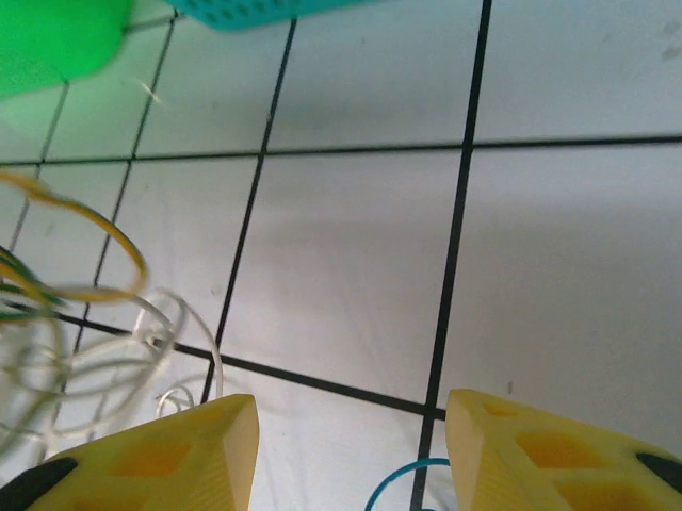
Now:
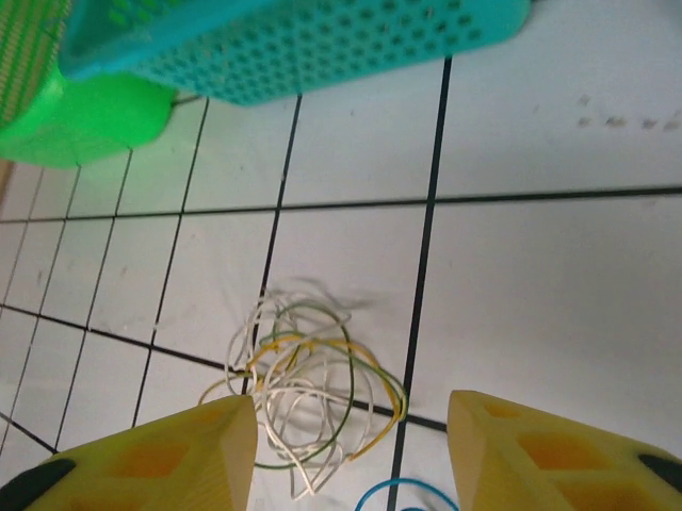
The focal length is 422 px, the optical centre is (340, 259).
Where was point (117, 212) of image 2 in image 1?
[45, 158]
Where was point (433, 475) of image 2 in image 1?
hidden
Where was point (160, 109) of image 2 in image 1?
[107, 33]
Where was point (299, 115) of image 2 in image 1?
[293, 45]
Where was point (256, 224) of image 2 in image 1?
[231, 172]
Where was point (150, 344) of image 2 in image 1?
[83, 319]
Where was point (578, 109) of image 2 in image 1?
[664, 38]
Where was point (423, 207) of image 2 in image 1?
[457, 153]
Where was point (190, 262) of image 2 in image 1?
[140, 218]
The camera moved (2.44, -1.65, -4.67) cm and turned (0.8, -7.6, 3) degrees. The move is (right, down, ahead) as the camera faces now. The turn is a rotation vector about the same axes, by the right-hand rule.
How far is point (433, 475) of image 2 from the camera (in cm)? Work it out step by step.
Match in image 1: hidden, so can't triangulate
Depth by eye ≈ 17.3 cm
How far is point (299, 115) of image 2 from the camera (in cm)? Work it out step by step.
Match in image 1: (293, 45)
Lens distortion: small
With the camera's turn undone = (293, 45) rotated by (-0.8, 7.6, -3) degrees = (338, 55)
Shift in y = 55 - 115 = -60 px
Pixels from centre = 55 - 259 = -204 px
Depth = (focal length · move down - pixels from centre · move ahead) / shift = (422 · (-1.65) - (-204) · (-4.67)) / (-60) = (-696.3 - 952.68) / (-60) = -1648.98 / (-60) = 27.5 cm
